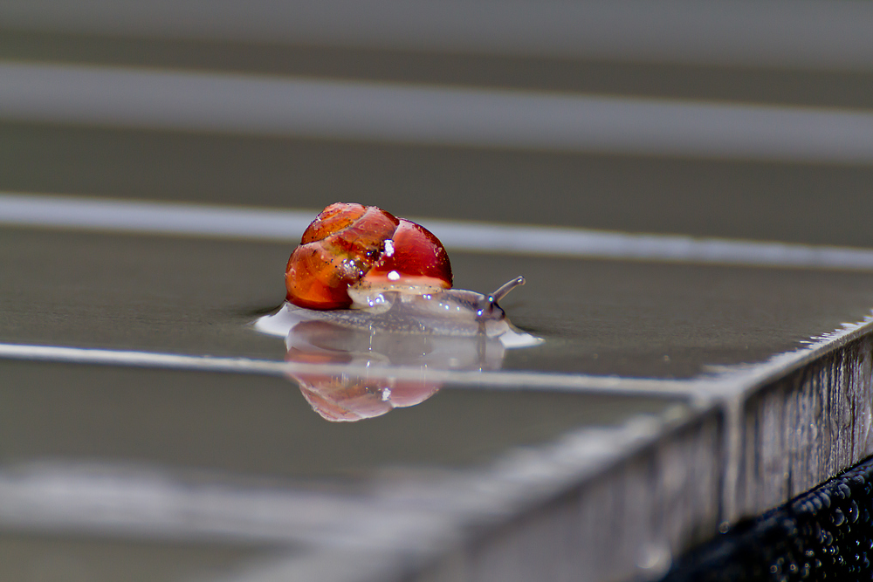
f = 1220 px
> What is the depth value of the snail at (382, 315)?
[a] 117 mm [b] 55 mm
a
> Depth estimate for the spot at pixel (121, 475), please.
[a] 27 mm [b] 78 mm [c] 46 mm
b
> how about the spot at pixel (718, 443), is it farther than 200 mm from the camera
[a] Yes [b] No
b
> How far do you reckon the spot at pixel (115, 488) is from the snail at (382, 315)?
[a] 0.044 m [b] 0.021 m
a
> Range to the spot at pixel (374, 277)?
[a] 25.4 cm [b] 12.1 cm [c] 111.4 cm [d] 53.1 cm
b
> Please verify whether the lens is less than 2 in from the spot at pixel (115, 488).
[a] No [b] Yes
a
